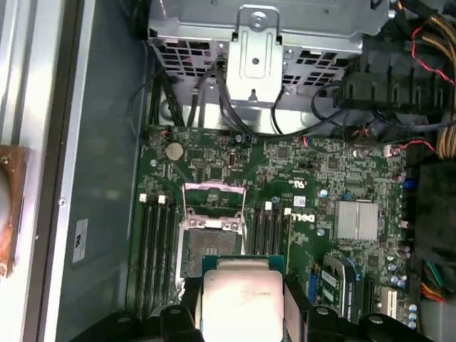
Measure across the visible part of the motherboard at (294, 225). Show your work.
Actual span: about 30.2 cm
Opposite edges: (134, 221), (401, 229)
Span in the image = sqrt((401 - 134)^2 + (229 - 221)^2) = 267 px
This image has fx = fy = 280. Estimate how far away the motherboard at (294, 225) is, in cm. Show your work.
Distance = focal length * actual span / span in the image = 280 * 30.2 / 267 = 31.7 cm
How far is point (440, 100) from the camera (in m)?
0.25
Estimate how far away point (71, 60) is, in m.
0.18
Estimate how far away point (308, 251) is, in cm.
31.6
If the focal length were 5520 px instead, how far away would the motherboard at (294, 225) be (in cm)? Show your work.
Distance = focal length * actual span / span in the image = 5520 * 30.2 / 267 = 624.4 cm
